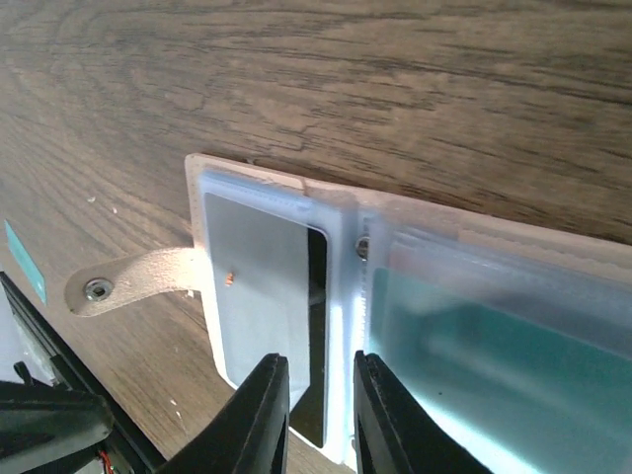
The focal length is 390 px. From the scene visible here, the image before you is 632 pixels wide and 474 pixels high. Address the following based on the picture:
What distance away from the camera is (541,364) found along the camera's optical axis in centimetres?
7.1

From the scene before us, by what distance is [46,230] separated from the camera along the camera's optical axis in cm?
31.0

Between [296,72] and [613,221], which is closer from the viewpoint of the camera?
[613,221]

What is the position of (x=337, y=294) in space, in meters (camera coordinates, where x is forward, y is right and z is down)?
(0.107, 0.006, 0.016)

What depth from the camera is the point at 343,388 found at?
0.396 ft

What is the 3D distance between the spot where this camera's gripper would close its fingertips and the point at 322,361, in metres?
0.026

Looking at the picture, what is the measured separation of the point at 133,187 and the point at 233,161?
81 mm

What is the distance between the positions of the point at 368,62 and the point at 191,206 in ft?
0.306

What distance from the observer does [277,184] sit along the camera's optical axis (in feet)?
0.370

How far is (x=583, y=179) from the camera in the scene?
68mm

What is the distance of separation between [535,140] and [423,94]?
0.079ft

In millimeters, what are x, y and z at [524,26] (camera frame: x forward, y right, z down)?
(66, 37, -37)

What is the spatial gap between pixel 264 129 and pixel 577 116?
0.257 ft

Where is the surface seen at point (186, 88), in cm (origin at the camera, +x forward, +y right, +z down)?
(13.2, -4.4, -5.1)

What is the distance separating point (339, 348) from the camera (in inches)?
4.51

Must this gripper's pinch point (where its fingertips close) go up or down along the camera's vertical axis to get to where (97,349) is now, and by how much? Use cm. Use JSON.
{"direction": "down", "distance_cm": 6.3}

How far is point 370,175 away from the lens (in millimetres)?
96

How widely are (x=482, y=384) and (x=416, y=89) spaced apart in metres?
0.064

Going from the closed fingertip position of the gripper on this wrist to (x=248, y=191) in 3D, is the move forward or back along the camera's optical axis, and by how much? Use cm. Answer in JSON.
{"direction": "forward", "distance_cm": 2.3}

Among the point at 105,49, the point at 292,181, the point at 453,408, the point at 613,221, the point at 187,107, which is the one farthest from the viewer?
the point at 105,49

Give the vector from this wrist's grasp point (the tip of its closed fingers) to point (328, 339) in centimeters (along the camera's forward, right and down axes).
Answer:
(2.0, 0.3, -0.4)

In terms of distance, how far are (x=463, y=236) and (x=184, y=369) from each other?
0.189 m

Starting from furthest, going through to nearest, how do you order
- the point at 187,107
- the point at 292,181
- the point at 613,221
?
the point at 187,107
the point at 292,181
the point at 613,221

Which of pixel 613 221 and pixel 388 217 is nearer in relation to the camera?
pixel 613 221

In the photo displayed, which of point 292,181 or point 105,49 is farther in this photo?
point 105,49

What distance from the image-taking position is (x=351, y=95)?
0.092 metres

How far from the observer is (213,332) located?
16.7 cm
